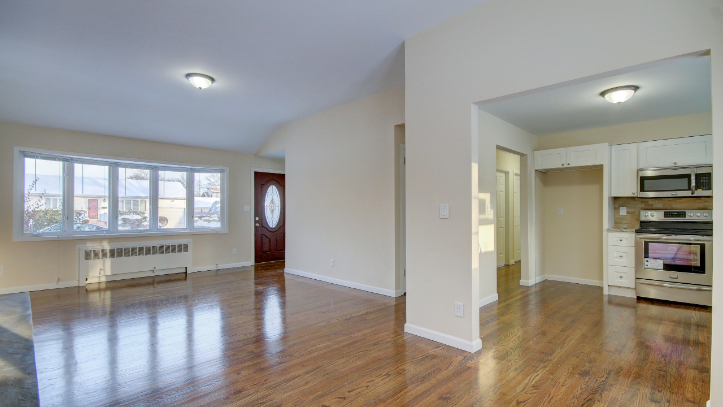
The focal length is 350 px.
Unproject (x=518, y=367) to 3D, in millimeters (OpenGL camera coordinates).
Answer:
(1161, -1211, -2588)

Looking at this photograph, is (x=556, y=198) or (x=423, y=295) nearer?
(x=423, y=295)

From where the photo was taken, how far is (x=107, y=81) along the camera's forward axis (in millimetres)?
4090

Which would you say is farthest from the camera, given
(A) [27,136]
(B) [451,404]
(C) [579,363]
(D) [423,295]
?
(A) [27,136]

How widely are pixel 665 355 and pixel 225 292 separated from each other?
4820 millimetres

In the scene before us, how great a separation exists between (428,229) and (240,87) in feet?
9.97

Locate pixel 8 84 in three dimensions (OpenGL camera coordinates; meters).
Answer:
(-4.09, 1.38, -4.06)

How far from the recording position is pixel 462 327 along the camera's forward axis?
2.92m

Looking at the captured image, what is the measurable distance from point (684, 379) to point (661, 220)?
3121mm

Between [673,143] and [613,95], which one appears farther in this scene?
[673,143]

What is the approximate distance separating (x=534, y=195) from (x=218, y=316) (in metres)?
4.78

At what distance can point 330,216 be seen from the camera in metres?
5.54

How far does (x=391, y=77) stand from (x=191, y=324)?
138 inches

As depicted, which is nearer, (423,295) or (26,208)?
(423,295)

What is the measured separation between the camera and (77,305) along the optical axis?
4.27m

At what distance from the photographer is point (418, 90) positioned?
3293 mm

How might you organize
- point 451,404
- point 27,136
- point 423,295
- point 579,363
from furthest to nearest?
point 27,136 > point 423,295 > point 579,363 > point 451,404

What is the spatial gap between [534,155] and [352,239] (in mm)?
3164

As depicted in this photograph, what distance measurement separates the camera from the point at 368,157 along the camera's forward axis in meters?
4.96

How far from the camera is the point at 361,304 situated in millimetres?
4281

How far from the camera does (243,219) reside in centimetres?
719

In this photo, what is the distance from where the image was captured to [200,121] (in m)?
5.66

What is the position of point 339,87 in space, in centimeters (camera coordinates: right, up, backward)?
(-28, 151, -458)
